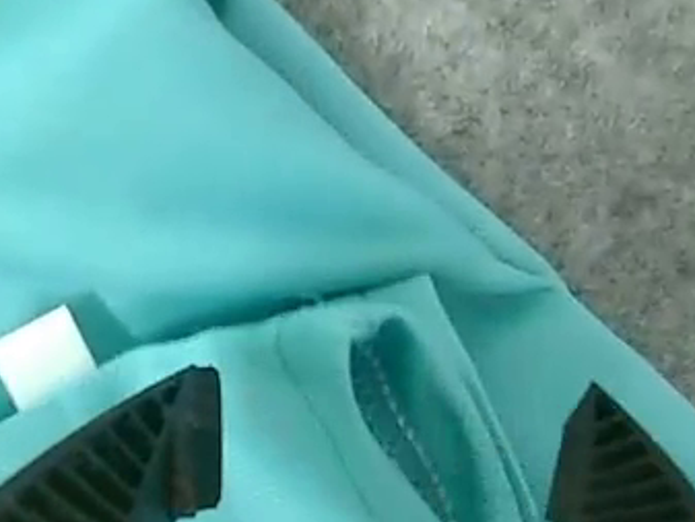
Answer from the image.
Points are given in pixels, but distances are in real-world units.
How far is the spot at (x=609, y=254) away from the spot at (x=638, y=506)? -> 91 mm.
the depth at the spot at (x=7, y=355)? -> 145 mm.
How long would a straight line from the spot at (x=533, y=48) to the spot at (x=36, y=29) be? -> 92 mm.
